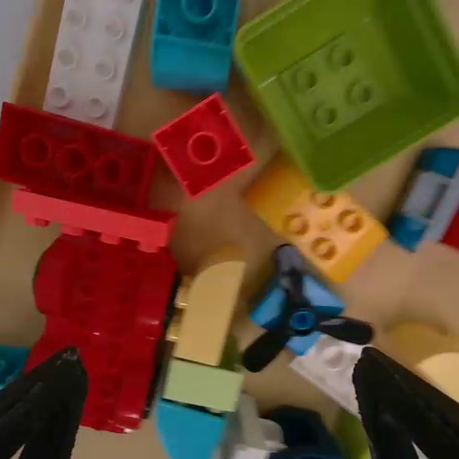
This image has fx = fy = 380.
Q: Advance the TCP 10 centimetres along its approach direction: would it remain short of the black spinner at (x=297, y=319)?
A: nope
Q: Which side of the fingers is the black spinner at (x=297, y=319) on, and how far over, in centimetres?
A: 3.7 centimetres right
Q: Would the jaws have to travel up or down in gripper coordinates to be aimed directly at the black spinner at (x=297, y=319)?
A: down
